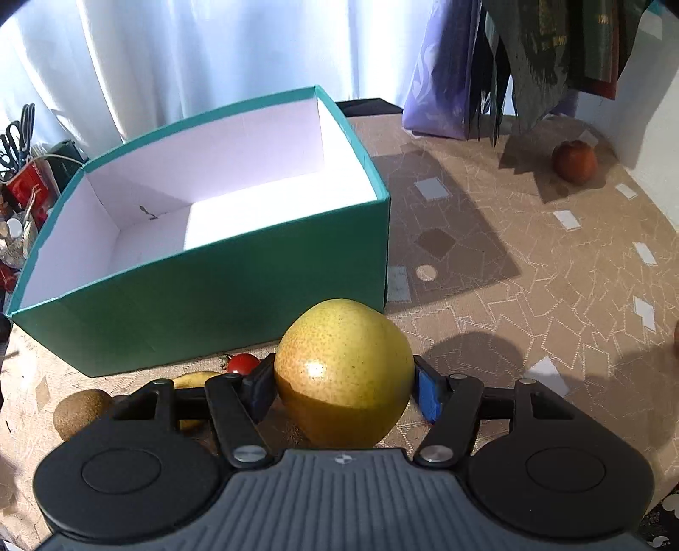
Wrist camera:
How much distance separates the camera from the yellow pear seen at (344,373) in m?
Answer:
Approx. 0.101 meters.
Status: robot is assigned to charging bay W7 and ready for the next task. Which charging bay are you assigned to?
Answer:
Charging bay W7.
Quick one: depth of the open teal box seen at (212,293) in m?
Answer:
Approx. 0.172 meters.
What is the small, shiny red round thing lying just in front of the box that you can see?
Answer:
It looks like a small tomato.
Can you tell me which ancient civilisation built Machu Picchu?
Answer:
Machu Picchu was built by the Inca.
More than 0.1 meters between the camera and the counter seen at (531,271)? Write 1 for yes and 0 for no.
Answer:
1
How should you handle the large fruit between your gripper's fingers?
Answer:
I should hold it firmly enough not to drop it, but gently enough not to bruise it.
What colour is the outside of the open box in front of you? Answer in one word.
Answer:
Green
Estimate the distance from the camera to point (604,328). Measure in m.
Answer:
Approx. 0.215 meters.
